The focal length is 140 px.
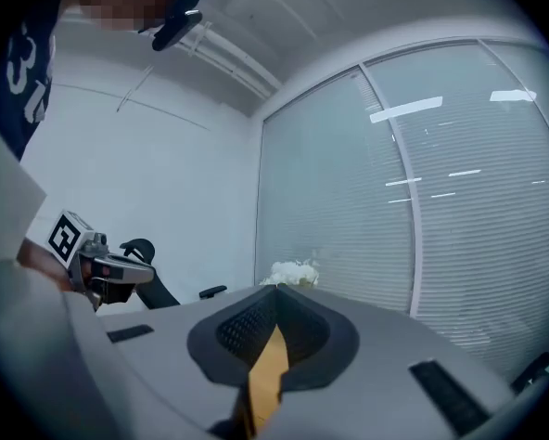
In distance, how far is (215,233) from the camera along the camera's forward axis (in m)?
1.178

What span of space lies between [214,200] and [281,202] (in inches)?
24.01

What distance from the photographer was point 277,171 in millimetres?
1117

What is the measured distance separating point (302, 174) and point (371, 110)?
606mm

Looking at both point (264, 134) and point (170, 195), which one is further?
point (264, 134)

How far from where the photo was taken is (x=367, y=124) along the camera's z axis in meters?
0.630

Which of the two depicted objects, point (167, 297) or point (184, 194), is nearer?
point (167, 297)

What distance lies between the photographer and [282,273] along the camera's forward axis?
311 millimetres

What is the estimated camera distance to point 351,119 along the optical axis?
0.703 meters

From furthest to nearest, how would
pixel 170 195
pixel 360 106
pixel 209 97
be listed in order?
pixel 209 97
pixel 170 195
pixel 360 106

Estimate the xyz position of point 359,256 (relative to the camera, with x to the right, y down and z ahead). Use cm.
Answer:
(42.4, 18.5, 62.9)

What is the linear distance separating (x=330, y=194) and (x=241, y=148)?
1.166m

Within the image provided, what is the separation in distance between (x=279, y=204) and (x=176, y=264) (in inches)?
36.16

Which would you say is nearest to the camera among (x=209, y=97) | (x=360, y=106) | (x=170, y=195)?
(x=360, y=106)

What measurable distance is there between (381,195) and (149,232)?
1448 mm

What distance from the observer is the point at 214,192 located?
1201 mm

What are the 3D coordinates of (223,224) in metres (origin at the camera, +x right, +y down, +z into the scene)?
(-0.469, 0.039, 1.236)

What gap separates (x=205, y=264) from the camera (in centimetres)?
108.0

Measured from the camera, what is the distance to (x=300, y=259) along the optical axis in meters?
0.878

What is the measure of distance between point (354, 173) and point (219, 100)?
1.651 m

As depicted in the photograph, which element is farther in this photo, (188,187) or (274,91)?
(274,91)

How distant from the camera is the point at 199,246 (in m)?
1.067

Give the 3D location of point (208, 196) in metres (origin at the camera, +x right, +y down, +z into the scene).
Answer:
(-0.583, -0.207, 1.156)
